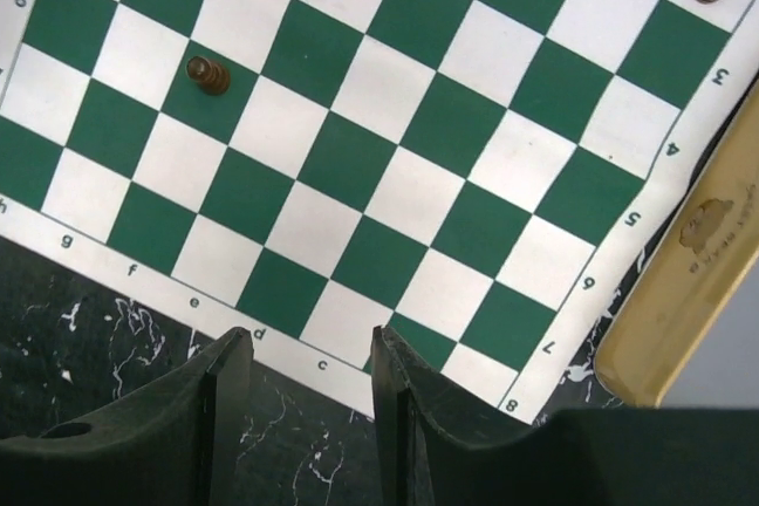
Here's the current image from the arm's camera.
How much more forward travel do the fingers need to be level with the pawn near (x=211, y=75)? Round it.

0.13 meters

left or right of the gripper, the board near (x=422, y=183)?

Right

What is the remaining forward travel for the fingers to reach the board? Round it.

0.11 meters

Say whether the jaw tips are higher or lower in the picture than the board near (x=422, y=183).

Lower

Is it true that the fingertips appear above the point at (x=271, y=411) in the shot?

Yes

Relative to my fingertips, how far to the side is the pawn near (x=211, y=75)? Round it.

0.04 meters left

